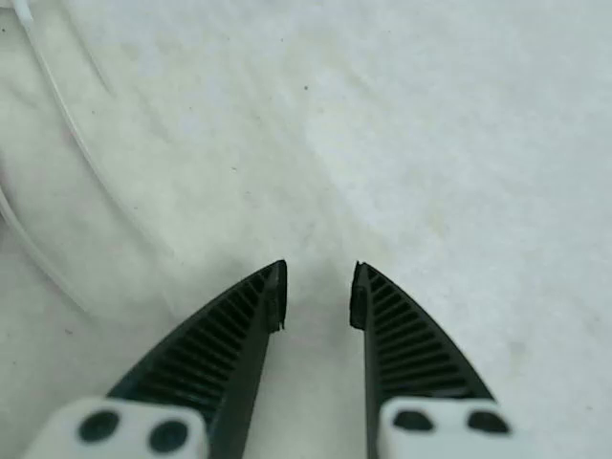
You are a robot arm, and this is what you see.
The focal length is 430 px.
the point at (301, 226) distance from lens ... 0.149 metres
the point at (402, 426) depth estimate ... 0.073 metres
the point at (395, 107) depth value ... 0.151 metres
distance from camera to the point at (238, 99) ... 0.154 metres
